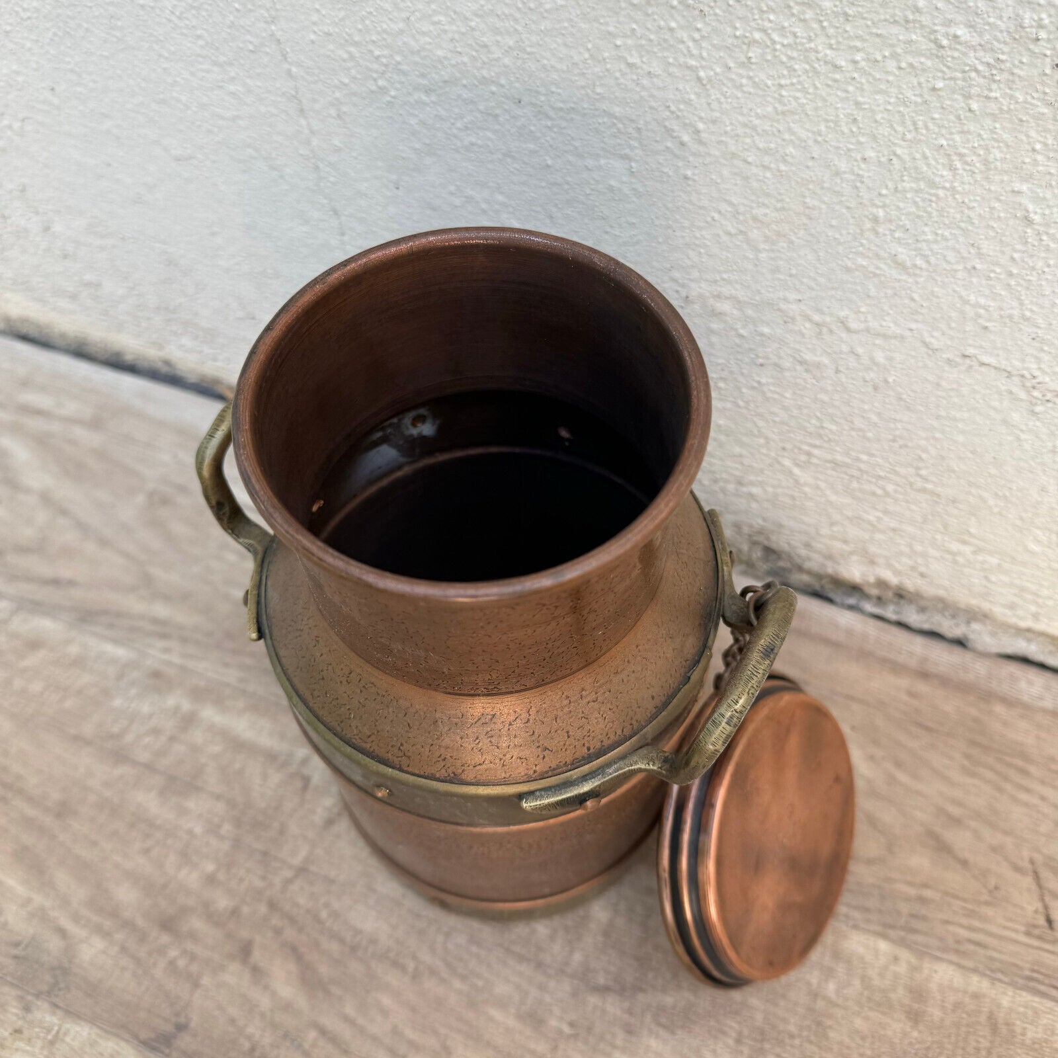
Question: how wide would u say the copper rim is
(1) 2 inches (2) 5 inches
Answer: 2

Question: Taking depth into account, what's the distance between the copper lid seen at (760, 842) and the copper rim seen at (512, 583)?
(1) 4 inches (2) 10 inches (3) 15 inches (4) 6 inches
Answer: 4

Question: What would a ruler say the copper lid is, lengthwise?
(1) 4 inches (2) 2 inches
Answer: 1

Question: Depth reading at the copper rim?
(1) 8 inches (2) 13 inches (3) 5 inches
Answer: 2

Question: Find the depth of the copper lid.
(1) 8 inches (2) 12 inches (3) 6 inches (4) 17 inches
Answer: 4

